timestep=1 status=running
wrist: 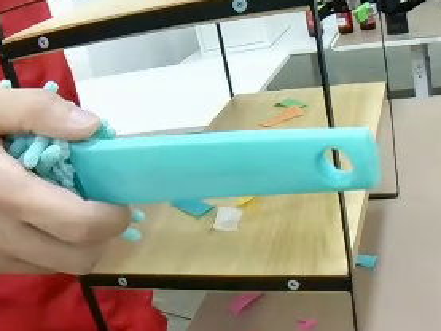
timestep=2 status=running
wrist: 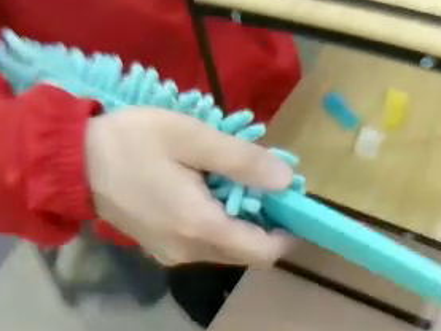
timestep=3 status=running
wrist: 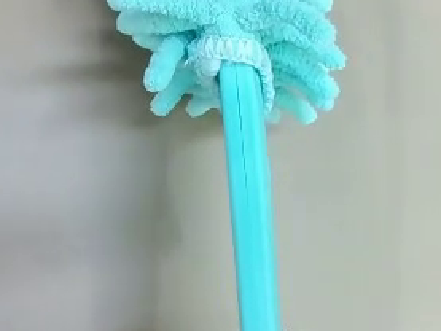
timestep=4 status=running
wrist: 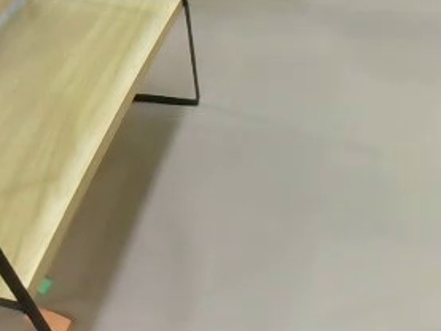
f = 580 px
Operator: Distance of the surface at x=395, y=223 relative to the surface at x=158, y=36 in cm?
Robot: 31.5 cm
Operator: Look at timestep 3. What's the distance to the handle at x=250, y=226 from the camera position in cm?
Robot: 13.4 cm
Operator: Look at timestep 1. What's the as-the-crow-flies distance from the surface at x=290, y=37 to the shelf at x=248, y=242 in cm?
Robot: 184.5 cm
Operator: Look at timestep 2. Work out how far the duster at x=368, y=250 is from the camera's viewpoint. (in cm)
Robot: 29.9 cm
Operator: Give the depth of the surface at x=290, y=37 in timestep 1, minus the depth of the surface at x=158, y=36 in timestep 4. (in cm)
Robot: 158.2 cm
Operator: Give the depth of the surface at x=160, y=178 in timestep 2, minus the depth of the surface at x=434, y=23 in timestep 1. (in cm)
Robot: -181.2 cm
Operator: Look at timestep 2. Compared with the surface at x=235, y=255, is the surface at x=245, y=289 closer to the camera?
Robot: no
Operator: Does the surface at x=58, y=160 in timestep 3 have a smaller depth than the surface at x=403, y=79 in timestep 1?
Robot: yes
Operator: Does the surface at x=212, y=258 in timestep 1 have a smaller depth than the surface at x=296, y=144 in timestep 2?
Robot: yes
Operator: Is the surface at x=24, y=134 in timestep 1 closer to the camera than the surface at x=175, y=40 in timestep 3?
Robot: no
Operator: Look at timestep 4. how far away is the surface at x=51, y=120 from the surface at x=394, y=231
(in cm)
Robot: 36.0 cm
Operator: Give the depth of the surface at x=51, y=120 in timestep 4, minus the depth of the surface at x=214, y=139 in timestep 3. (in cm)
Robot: 27.4 cm
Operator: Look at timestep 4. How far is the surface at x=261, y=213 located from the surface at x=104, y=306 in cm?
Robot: 19.3 cm
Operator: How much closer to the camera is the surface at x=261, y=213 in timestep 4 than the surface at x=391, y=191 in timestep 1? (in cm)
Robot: 14.8 cm
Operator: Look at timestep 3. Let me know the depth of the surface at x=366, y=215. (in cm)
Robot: 24.9 cm
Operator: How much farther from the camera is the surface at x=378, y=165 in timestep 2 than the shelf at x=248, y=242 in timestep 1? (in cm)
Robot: 7.1 cm
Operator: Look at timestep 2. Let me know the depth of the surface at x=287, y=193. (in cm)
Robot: 31.7 cm
